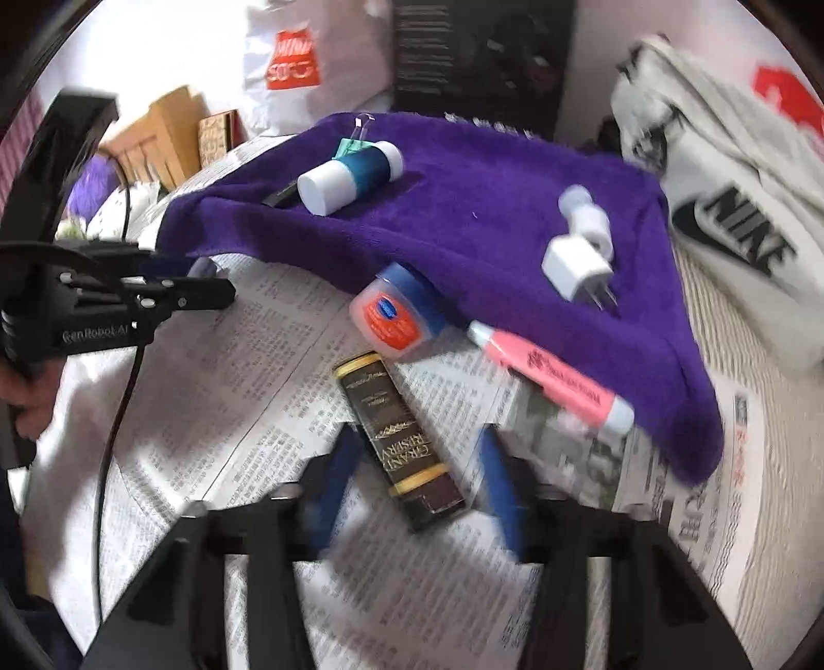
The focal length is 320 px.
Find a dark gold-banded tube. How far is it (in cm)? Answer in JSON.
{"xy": [405, 438], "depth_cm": 11.6}
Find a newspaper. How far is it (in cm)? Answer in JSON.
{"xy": [268, 371], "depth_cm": 14.3}
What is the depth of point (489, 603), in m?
0.086
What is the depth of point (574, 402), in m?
0.124
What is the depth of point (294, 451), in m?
0.121
